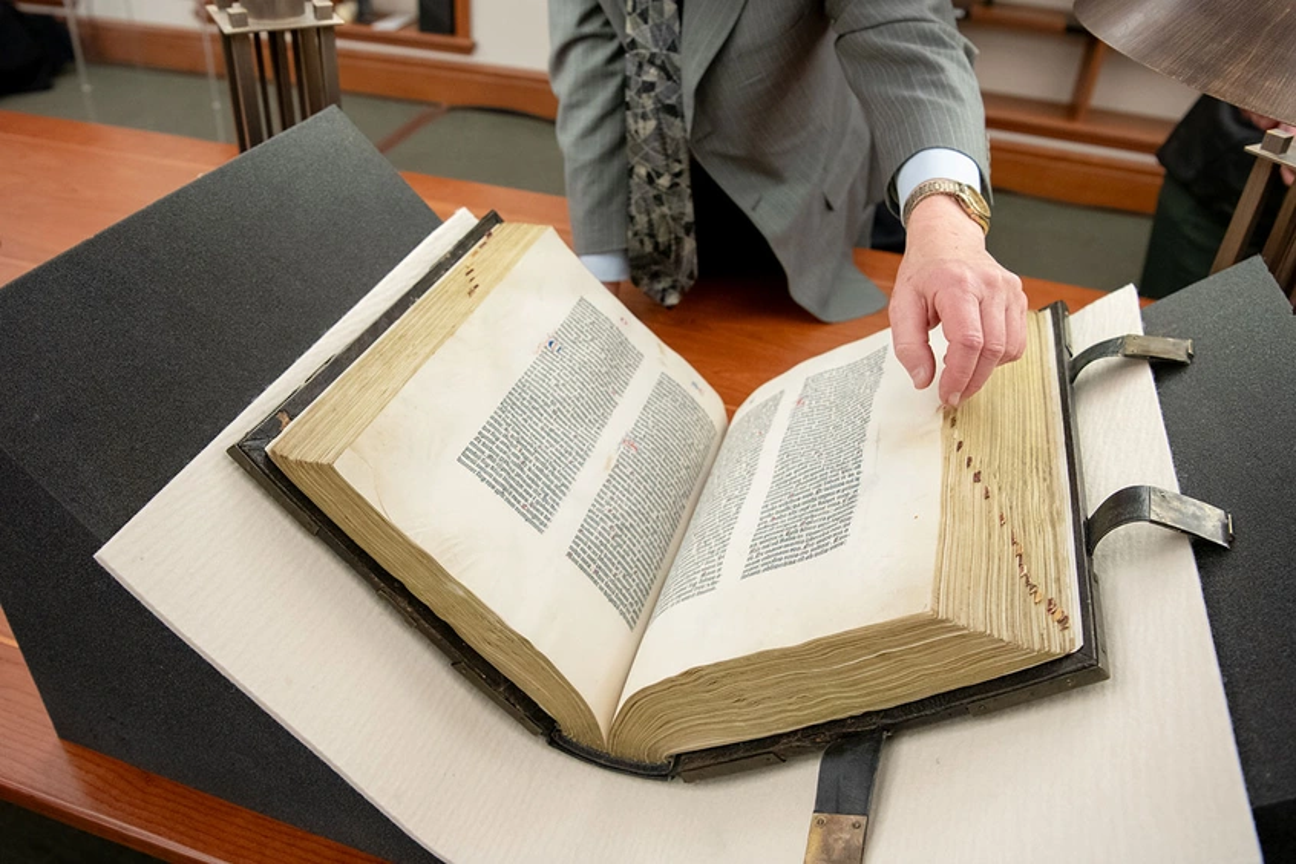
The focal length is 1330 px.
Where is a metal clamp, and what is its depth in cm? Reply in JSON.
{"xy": [1158, 515], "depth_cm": 81.8}
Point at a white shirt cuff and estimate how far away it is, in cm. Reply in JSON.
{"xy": [935, 170], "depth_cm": 116.4}
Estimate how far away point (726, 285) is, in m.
1.62
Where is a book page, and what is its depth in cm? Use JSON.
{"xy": [547, 461], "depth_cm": 96.2}
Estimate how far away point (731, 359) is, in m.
1.44
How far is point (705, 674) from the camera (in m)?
0.85
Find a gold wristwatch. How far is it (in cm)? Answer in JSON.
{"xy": [953, 192], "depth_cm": 111.8}
